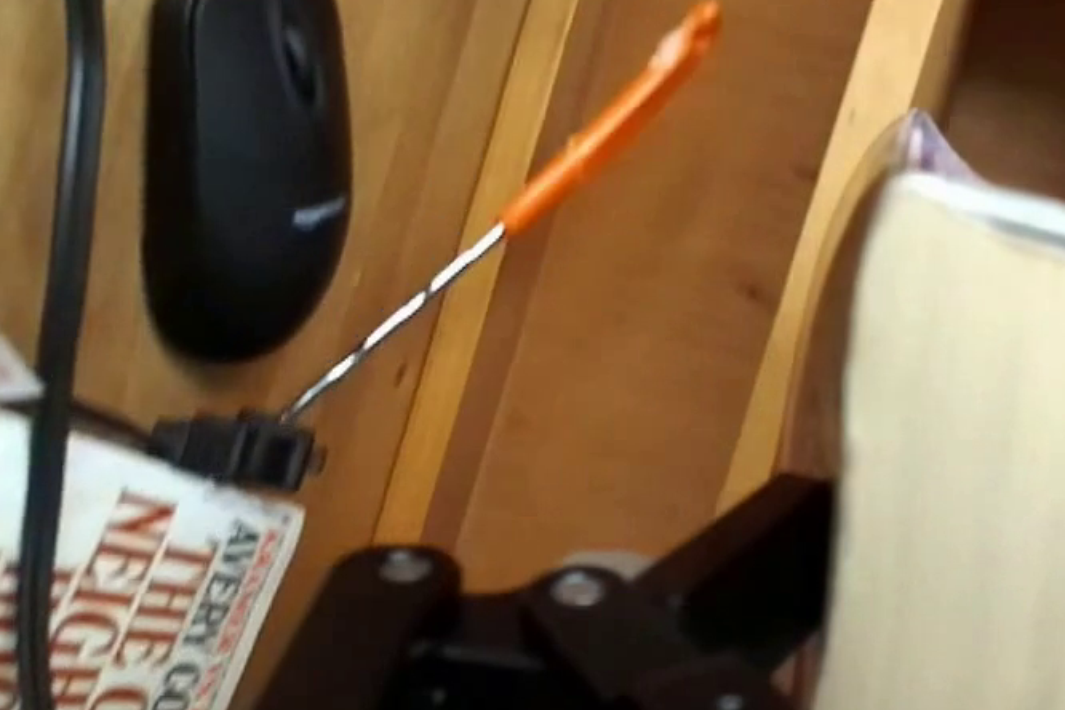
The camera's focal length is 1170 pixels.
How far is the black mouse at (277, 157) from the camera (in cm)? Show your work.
Real size ≈ 5.1 cm
Edges: (146, 153), (351, 160)
Apparent size = √((351 − 146)² + (160 − 153)²) = 205 px
Distance from the camera = focal length × real size ÷ apparent size = 1170 × 5.1 ÷ 205 = 29.1 cm
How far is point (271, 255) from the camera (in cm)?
29.1
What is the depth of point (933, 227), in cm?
13.1
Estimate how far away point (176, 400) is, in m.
0.316
